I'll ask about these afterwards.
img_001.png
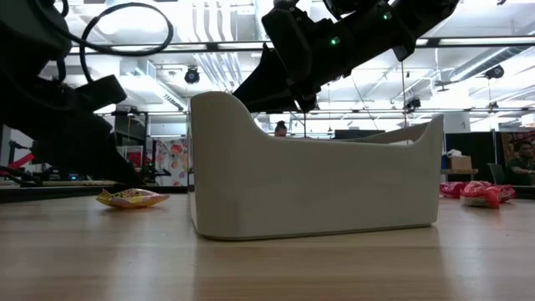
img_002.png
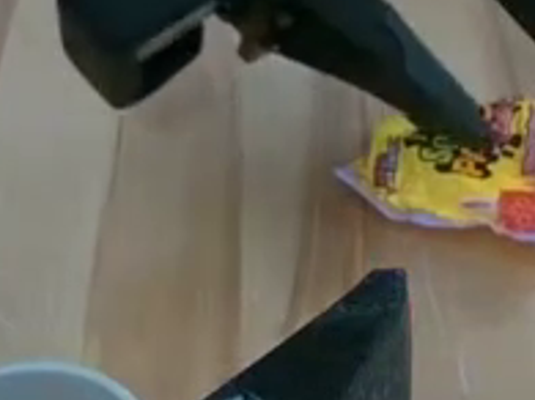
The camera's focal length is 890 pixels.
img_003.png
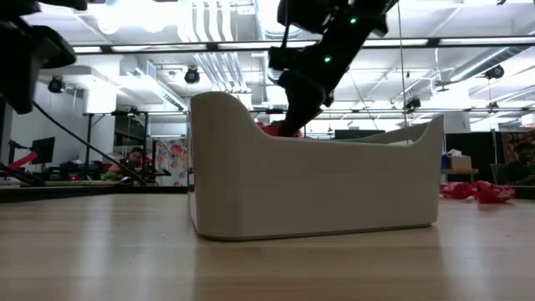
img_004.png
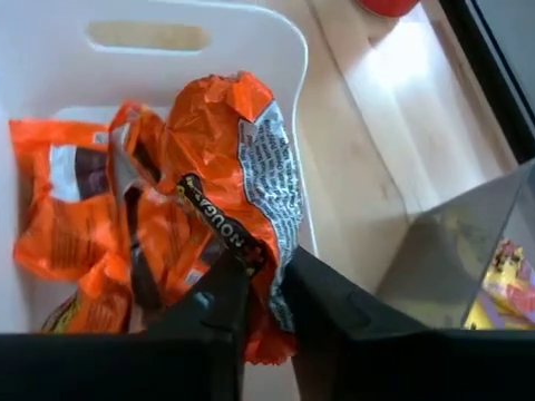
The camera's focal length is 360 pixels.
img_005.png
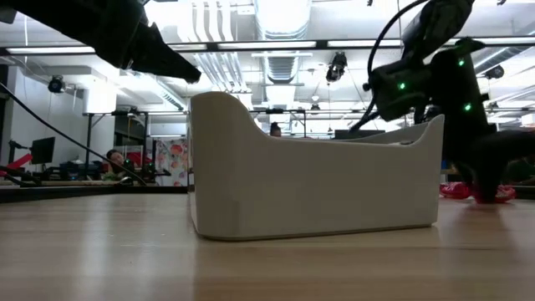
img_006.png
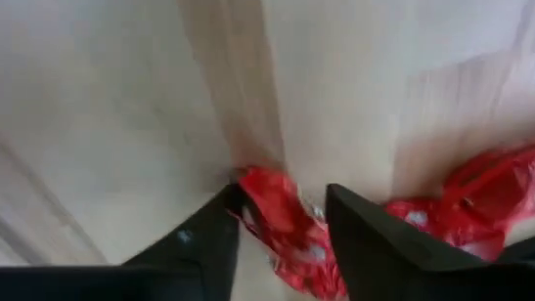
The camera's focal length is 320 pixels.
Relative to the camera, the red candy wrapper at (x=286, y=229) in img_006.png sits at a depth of 105 mm.
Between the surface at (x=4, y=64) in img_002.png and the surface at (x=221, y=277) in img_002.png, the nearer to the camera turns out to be the surface at (x=221, y=277) in img_002.png.
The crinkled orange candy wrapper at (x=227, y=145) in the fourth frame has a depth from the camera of 98 mm.
